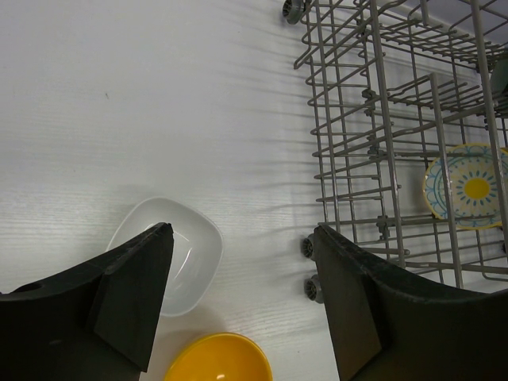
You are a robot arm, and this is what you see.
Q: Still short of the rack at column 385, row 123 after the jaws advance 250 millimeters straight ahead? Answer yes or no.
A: No
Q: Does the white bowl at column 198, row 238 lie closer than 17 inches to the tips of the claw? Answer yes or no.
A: Yes
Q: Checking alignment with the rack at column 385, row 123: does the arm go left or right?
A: Right
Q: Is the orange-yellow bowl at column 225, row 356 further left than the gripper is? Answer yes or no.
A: Yes
